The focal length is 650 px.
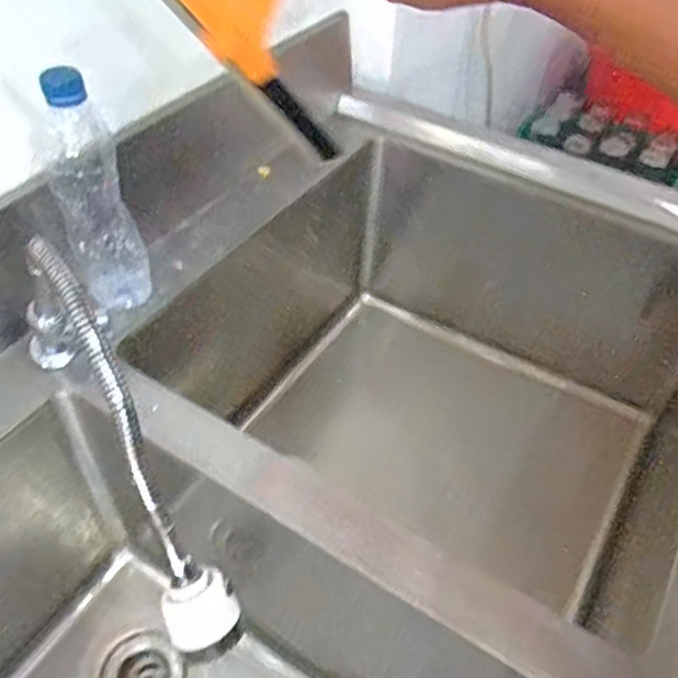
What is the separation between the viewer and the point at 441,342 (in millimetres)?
1051

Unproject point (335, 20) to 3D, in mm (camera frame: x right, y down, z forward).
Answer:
(-5, -441, 897)

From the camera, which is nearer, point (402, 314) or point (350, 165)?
point (350, 165)

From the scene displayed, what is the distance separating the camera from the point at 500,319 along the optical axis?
1011 millimetres

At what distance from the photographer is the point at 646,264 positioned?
825 mm

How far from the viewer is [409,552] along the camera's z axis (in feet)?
1.587

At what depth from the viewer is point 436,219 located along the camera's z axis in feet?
3.133

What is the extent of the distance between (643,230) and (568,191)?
102 millimetres

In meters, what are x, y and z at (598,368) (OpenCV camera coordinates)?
(0.385, 0.043, 0.962)

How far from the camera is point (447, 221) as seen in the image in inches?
37.37

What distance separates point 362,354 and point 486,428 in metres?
0.221

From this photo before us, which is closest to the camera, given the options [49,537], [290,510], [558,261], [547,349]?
[290,510]

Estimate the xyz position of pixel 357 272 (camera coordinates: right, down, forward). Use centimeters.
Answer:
(2.9, -10.8, 105.4)

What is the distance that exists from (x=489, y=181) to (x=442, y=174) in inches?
2.59

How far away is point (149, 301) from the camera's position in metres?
0.663

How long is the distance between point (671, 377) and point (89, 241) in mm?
755

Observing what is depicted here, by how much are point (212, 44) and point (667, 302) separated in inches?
26.46

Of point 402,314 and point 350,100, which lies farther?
point 402,314

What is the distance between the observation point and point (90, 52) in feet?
1.965

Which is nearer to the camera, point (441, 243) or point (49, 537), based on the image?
point (49, 537)

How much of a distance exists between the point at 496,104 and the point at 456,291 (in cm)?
77.0

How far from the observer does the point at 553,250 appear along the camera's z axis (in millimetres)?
898

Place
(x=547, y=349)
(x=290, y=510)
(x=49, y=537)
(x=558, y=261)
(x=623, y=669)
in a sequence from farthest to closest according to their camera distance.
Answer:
(x=547, y=349), (x=558, y=261), (x=49, y=537), (x=290, y=510), (x=623, y=669)
